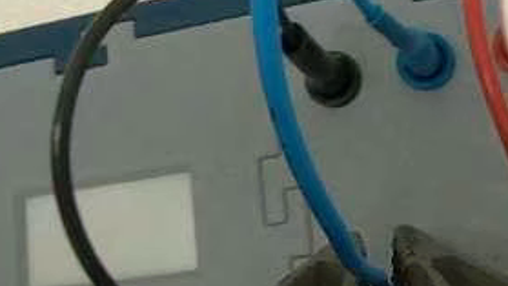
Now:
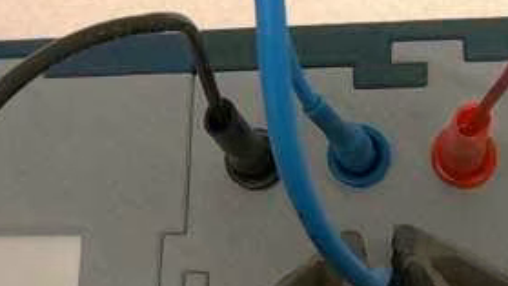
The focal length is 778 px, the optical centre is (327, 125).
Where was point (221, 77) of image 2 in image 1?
[290, 9]
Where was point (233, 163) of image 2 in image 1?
[313, 84]
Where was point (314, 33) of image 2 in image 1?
out of view
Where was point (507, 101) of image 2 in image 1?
out of view
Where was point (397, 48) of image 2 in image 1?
out of view
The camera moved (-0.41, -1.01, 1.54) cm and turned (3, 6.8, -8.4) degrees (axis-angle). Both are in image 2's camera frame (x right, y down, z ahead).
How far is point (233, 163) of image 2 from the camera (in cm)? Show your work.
In image 1: (313, 84)
Lens distortion: small
Corrected for the turn = (313, 84) rotated by (-3, -6.8, 8.4) degrees = (224, 116)
Parallax in y = 116 - 163 = -47 px
Pixels from centre = 116 - 125 = -9 px
Depth = (focal length * move down - pixels from centre * move ahead) / parallax = (778 * (-1.01) - (-9) * 1.54) / (-47) = (-785.78 - (-13.86)) / (-47) = -771.92 / (-47) = 16.4 cm
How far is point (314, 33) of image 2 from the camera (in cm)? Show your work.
In image 1: out of view, so can't triangulate
Depth by eye ~ 17.9 cm
